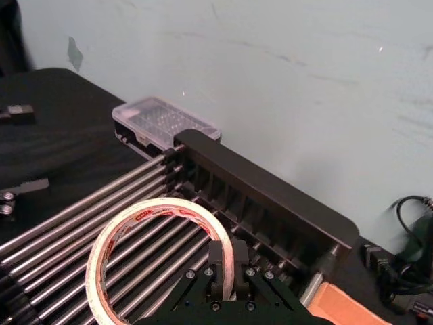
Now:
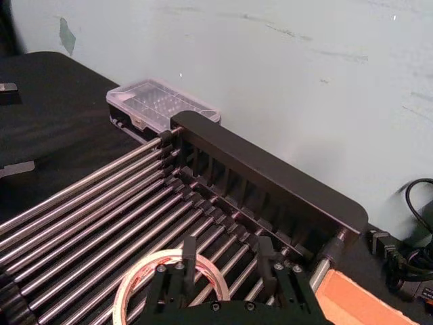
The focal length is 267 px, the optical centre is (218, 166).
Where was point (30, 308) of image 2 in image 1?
[39, 318]
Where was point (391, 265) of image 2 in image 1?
[384, 279]
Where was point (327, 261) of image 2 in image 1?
[320, 274]
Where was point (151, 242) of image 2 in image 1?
[153, 254]
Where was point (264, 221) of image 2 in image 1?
[262, 235]
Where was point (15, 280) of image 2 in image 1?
[25, 291]
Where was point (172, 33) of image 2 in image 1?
[176, 55]
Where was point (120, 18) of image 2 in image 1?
[126, 39]
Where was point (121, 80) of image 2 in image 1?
[125, 96]
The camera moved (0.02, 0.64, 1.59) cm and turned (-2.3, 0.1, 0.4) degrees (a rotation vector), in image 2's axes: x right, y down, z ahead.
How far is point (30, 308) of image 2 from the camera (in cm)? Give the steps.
In image 1: (39, 318)
Lens distortion: small
Without the rotation = (39, 318) rotated by (2.3, -0.1, -0.4) degrees = (43, 305)
Shift in x = 43 - 30 = 13 px
Pixels from centre = 43 - 218 = -175 px
Depth = (focal length * move right - pixels from centre * move ahead) / shift = (267 * 0.02 - (-175) * 1.59) / 13 = (5.34 - (-278.25)) / 13 = 283.59 / 13 = 21.8 cm
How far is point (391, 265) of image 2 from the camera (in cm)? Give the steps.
In image 1: (384, 279)
Lens distortion: small
Without the rotation = (384, 279) rotated by (2.3, -0.1, -0.4) degrees = (381, 265)
Shift in x = 381 - 391 = -10 px
Pixels from centre = 381 - 218 = 163 px
Depth = (focal length * move right - pixels from centre * move ahead) / shift = (267 * 0.02 - 163 * 1.59) / (-10) = (5.34 - 259.17) / (-10) = -253.83 / (-10) = 25.4 cm
